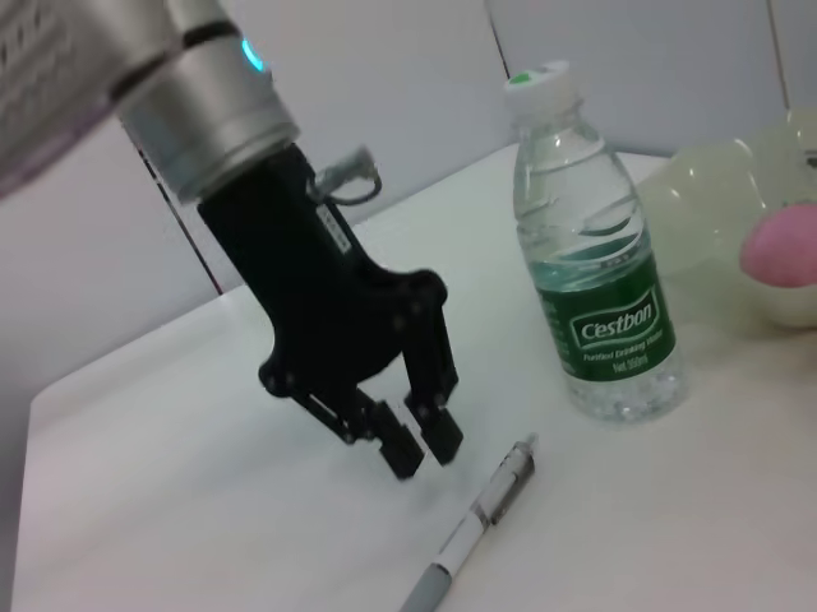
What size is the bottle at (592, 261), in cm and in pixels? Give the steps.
True size ≈ 17.7 cm
Endpoints: (530, 71), (644, 419)
Size in pixels = √((644 - 530)² + (419 - 71)²) = 366 px
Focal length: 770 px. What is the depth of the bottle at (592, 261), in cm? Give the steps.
Distance = focal length · true size / size in pixels = 770 · 17.7 / 366 = 37.2 cm
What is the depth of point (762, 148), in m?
0.517
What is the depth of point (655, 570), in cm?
30.8
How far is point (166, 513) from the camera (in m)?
0.483
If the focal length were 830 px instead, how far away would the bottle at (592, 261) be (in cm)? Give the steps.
Distance = focal length · true size / size in pixels = 830 · 17.7 / 366 = 40.1 cm
